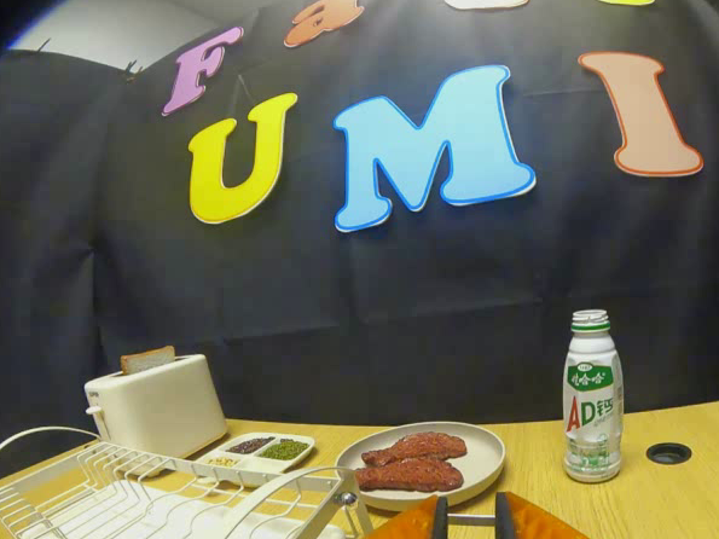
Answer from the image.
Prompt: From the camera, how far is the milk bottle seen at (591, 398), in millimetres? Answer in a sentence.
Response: It's about 299 millimeters away.

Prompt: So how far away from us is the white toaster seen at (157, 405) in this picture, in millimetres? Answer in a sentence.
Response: It's 507 millimeters away.

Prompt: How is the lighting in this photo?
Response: The scene is fairly evenly lit, with the table and the colourful letters clearly visible against the dark backdrop.

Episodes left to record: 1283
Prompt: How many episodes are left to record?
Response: There are 1283 episodes left to record.

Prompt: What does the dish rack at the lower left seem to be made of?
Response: The dish rack seems to be made of white-coated metal wire.

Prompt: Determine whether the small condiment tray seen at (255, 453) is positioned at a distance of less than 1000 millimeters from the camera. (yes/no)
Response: yes

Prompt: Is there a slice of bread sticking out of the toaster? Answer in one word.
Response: Yes

